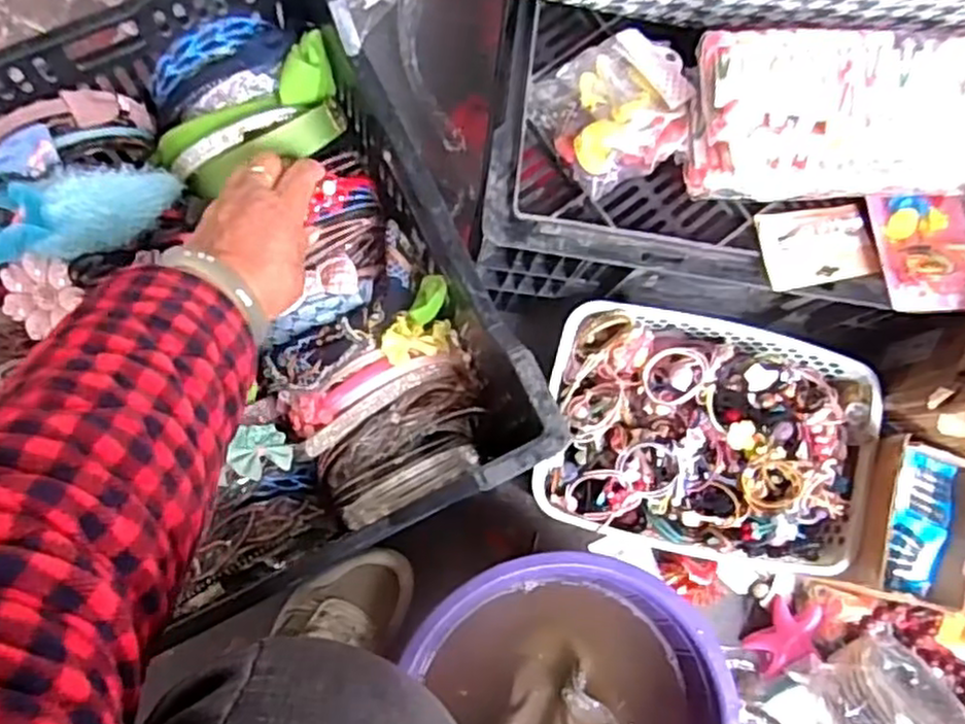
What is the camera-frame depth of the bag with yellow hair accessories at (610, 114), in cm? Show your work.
Edge pixels: (548, 146), (680, 58)
Actual span across the view ~ 11.4 cm
Span in pixels = sqrt((680 - 548)**2 + (146 - 58)**2) = 159 px
Focal length ~ 740 px
Depth = focal length * actual span / span in pixels = 740 * 11.4 / 159 = 53.1 cm
